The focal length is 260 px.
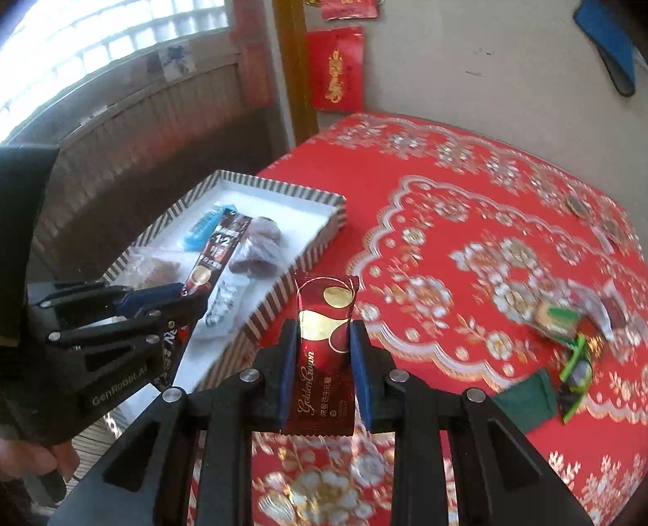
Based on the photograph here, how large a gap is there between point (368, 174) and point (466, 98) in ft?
1.29

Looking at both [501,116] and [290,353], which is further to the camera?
[501,116]

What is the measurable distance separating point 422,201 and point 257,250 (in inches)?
8.99

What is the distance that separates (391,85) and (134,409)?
80.1 centimetres

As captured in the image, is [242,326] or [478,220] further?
[478,220]

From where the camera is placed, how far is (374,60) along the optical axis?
50.8cm

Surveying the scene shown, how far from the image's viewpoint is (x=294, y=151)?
18.16 inches

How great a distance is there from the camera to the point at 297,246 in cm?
28.7

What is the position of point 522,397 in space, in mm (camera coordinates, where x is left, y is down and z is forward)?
(-168, 113, 146)

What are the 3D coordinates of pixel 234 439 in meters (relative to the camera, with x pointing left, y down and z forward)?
(0.022, 0.043, 0.049)

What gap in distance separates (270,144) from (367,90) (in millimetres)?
324

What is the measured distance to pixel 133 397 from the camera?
17.7 cm

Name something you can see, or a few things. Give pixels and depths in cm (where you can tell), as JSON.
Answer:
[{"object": "dark green packet", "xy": [527, 395]}, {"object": "red tablecloth", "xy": [470, 227], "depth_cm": 28.9}, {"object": "tray", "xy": [280, 295], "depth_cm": 22.6}]

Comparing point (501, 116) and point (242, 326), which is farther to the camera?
point (501, 116)

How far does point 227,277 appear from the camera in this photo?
251mm

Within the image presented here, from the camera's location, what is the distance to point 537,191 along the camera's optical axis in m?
0.34

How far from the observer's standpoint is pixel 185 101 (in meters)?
0.41

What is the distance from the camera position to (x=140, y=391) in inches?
7.14
